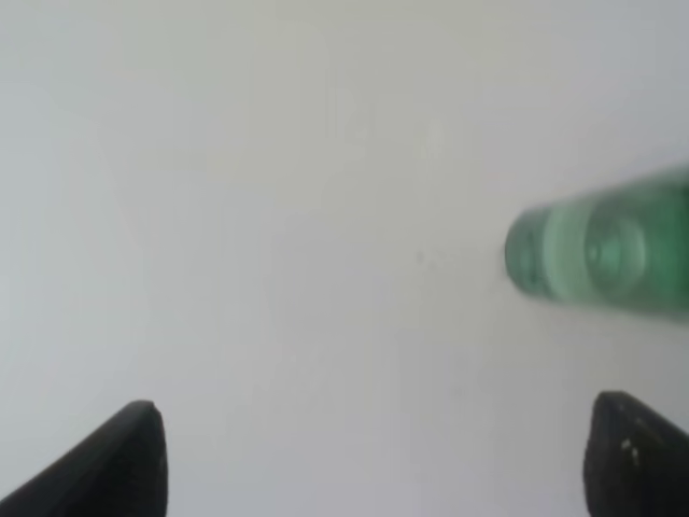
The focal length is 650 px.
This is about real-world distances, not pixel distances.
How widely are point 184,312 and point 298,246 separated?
6.3 cm

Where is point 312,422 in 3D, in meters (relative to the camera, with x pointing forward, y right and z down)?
(0.313, -0.015, 0.080)

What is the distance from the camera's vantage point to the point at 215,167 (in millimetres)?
325

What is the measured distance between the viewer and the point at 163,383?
1.013ft

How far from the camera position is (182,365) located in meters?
0.311

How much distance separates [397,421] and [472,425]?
37 mm

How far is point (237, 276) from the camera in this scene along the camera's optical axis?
12.55 inches

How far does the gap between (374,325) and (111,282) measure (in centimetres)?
12.8

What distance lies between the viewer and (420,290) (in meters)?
0.326

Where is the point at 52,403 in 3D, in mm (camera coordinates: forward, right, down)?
(303, -134, 68)

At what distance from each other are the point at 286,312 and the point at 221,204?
0.206 ft

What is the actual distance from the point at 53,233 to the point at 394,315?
16.8 centimetres

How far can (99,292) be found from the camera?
1.024 feet

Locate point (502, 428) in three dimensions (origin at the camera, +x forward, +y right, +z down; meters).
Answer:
(0.321, 0.077, 0.085)

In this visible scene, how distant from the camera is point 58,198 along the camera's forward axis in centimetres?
31.7

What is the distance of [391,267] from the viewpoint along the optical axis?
326 mm

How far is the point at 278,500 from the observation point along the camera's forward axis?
1.006ft
